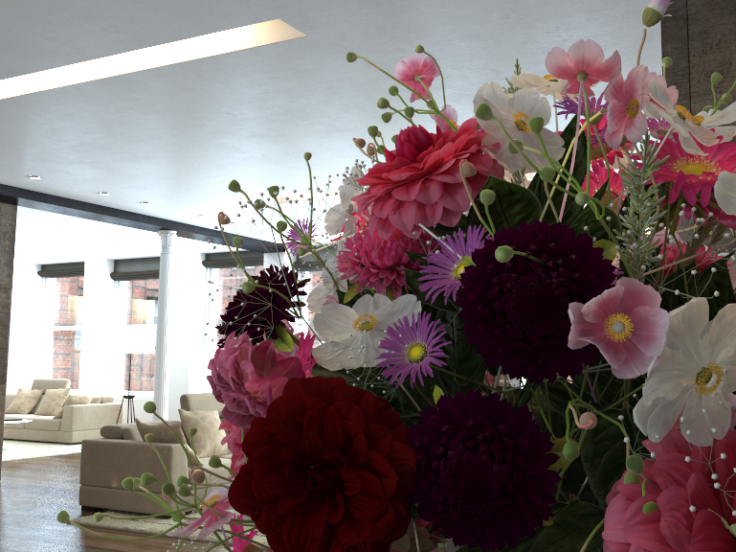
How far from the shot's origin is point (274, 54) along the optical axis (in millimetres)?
4847

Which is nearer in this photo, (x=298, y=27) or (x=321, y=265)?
(x=298, y=27)

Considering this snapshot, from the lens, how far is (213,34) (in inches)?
193

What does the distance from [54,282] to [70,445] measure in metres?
4.20

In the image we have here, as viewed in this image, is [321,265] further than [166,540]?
Yes

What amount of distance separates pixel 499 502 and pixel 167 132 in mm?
6509

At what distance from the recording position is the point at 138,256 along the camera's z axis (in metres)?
14.4

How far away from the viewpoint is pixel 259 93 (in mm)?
5567

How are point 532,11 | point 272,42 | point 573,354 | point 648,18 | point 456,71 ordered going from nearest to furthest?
point 573,354 → point 648,18 → point 532,11 → point 272,42 → point 456,71

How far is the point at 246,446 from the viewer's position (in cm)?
42

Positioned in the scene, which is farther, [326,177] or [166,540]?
[326,177]

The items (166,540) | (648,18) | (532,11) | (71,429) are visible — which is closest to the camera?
(648,18)

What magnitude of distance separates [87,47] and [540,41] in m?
2.52

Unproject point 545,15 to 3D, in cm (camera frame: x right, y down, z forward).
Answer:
(90, -131, 424)

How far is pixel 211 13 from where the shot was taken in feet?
14.1

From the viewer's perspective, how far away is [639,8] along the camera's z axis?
413 cm

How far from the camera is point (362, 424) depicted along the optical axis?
40 cm

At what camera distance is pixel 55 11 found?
14.1ft

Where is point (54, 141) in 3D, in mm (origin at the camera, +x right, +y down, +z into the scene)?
(-2522, -1083, 6883)

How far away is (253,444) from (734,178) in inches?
10.3

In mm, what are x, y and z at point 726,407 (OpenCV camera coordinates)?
(157, 58, 368)

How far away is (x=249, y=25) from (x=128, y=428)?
395 cm

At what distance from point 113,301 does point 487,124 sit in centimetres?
1514
